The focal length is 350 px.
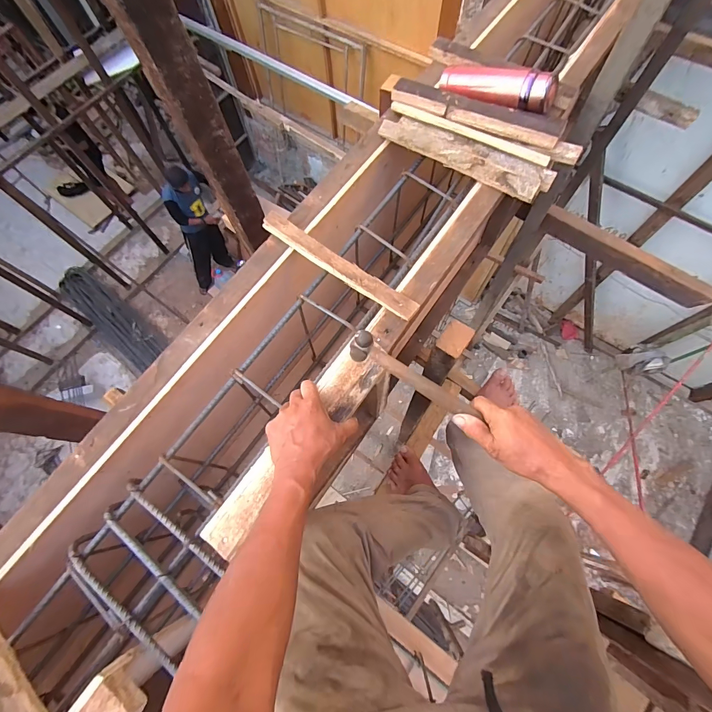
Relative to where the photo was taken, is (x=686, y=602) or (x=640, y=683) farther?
(x=640, y=683)

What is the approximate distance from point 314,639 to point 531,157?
0.85 m

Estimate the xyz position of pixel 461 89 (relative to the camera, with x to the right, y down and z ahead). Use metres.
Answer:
(0.227, -0.572, 0.758)

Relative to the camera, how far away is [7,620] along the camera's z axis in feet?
1.67

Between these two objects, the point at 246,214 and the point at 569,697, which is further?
the point at 246,214

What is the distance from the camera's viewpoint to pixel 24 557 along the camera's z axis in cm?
51.7

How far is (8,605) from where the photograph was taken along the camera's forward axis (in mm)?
510

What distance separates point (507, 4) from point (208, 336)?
1076 mm

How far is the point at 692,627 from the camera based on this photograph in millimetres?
300

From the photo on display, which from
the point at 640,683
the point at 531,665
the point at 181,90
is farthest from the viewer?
the point at 640,683

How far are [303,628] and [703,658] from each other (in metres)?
0.39

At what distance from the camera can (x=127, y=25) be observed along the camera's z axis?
503 mm

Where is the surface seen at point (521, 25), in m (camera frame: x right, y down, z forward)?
(0.419, -0.839, 0.897)

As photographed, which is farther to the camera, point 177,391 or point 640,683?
point 640,683

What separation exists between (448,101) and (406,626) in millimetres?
1106

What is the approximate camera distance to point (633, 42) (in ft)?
2.22

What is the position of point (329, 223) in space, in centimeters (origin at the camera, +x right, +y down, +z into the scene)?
(-5.6, -27.3, 72.7)

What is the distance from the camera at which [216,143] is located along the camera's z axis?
0.69 metres

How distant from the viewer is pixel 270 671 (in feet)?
0.93

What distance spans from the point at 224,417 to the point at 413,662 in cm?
64.5

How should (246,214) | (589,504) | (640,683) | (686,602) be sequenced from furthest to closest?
(640,683)
(246,214)
(589,504)
(686,602)

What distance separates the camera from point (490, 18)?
2.792 ft

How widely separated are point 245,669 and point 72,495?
0.44 meters
